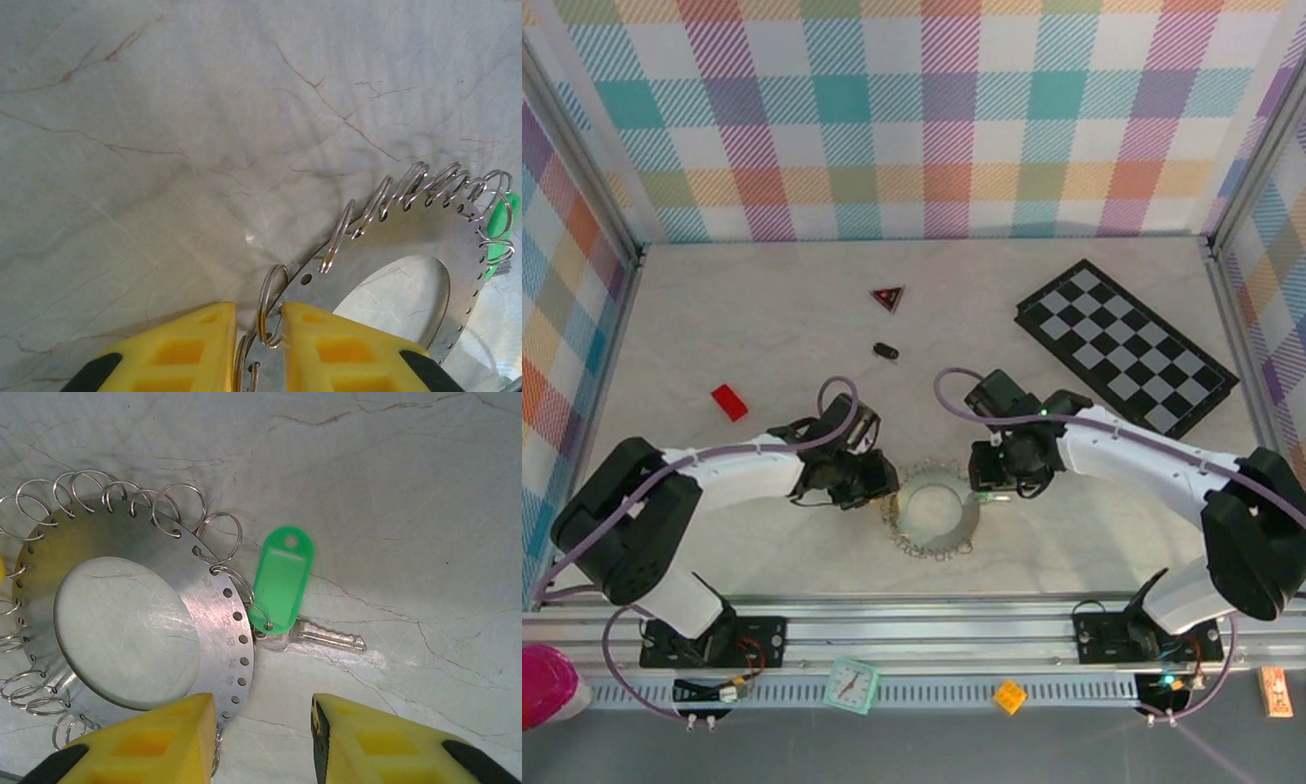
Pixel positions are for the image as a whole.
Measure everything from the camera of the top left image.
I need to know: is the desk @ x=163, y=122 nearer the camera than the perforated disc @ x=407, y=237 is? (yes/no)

yes

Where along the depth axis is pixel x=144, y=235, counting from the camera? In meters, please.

0.073

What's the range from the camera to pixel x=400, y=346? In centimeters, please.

6.5

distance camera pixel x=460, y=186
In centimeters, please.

13.1

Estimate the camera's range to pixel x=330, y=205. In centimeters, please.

10.0

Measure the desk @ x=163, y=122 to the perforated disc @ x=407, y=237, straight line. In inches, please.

4.0

